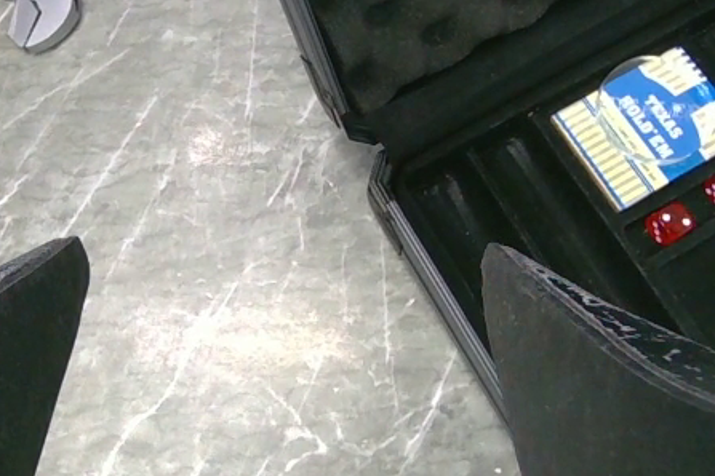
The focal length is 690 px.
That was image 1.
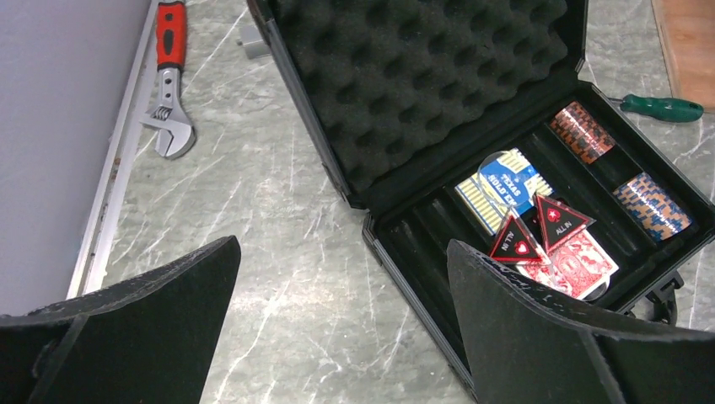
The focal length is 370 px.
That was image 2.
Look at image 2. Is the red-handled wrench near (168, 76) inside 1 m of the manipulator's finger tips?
yes

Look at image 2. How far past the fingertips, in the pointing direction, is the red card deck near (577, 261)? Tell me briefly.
Around 0.111 m forward.

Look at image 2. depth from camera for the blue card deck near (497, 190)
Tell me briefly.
Maybe 0.393 m.

